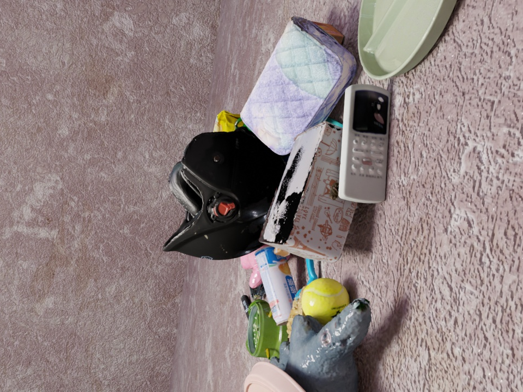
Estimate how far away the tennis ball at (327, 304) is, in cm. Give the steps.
Edges: (303, 314), (340, 283)
Real span ≈ 6.6 cm
Apparent span = sqrt((340 - 303)^2 + (314 - 283)^2) = 48 px
Focal length ≈ 500 px
Depth = focal length * real span / apparent span = 500 * 6.6 / 48 = 68.8 cm
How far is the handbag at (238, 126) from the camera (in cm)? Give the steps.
Edges: (234, 121), (286, 160)
Real span ≈ 13.7 cm
Apparent span = sqrt((286 - 234)^2 + (160 - 121)^2) = 65 px
Depth = focal length * real span / apparent span = 500 * 13.7 / 65 = 105.4 cm
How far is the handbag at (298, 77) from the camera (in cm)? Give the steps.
Edges: (332, 36), (261, 141)
Real span ≈ 20.6 cm
Apparent span = sqrt((332 - 261)^2 + (141 - 36)^2) = 127 px
Depth = focal length * real span / apparent span = 500 * 20.6 / 127 = 81.1 cm
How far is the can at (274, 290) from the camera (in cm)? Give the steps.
Edges: (265, 247), (286, 323)
Real span ≈ 13.9 cm
Apparent span = sqrt((286 - 265)^2 + (323 - 247)^2) = 79 px
Depth = focal length * real span / apparent span = 500 * 13.9 / 79 = 88.0 cm
